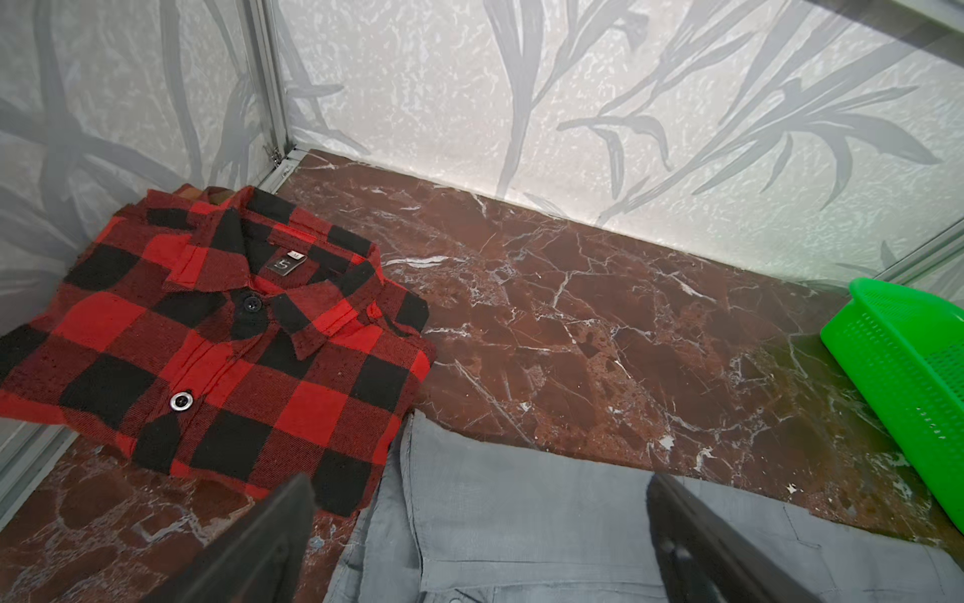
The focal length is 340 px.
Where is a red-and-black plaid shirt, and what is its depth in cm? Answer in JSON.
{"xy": [245, 375], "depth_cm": 25.3}
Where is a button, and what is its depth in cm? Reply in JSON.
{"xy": [182, 398], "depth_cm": 23.1}
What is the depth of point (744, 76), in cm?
48.7
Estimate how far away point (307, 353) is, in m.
0.28
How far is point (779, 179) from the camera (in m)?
0.59
